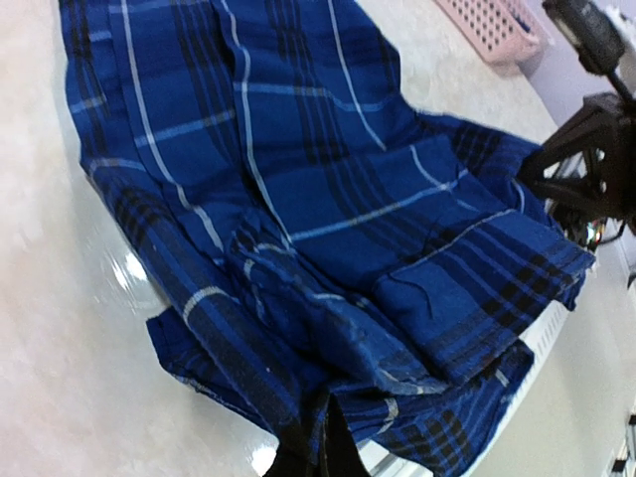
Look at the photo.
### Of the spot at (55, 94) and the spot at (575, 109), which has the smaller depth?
spot at (55, 94)

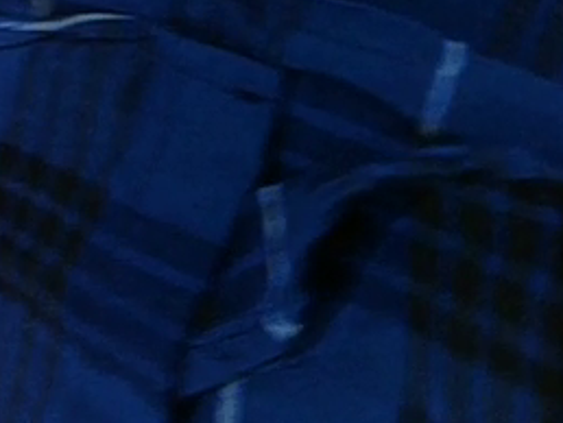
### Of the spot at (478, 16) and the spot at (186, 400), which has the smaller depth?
spot at (478, 16)

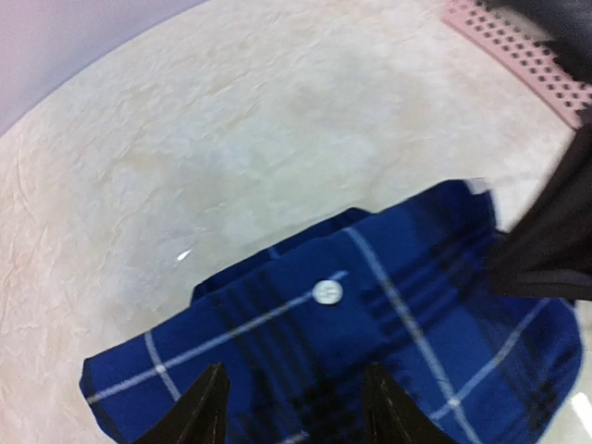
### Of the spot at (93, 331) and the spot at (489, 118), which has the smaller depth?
spot at (93, 331)

